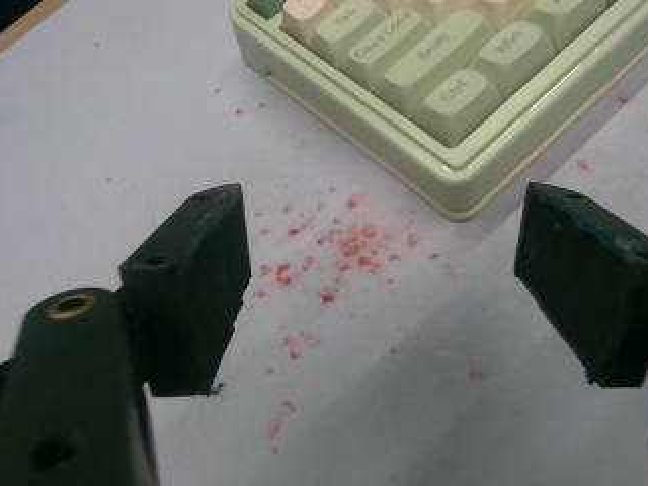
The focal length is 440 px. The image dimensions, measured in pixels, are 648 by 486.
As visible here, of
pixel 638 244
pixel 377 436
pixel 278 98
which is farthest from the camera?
pixel 278 98

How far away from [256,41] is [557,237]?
14.9 centimetres

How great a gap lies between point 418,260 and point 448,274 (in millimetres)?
11

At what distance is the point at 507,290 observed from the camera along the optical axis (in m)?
0.12

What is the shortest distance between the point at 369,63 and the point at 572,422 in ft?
0.40

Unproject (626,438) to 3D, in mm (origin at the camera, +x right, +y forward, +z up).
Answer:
(72, 97, -47)

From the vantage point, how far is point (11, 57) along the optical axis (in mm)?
325

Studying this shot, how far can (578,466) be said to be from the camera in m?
0.10

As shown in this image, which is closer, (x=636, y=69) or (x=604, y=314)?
(x=604, y=314)

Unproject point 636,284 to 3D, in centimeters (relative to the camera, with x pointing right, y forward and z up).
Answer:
(5.2, 6.7, -0.7)

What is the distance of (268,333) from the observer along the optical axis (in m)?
0.15

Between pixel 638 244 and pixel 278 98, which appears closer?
pixel 638 244

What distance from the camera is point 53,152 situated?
0.25 m

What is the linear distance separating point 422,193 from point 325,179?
0.134 ft

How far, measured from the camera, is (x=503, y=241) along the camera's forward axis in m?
0.13

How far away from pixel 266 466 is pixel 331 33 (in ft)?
0.47

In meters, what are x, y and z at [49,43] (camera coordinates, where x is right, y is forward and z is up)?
(-0.186, 0.314, 0.136)

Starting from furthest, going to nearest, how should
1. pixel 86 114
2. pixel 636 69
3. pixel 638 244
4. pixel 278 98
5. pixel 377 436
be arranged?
pixel 86 114, pixel 278 98, pixel 636 69, pixel 377 436, pixel 638 244

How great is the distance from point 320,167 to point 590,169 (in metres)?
0.10

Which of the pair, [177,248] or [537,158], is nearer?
[177,248]

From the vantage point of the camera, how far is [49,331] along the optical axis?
7.0 cm

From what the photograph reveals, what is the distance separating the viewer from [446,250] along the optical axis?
0.449 ft

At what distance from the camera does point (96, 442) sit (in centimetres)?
5.1
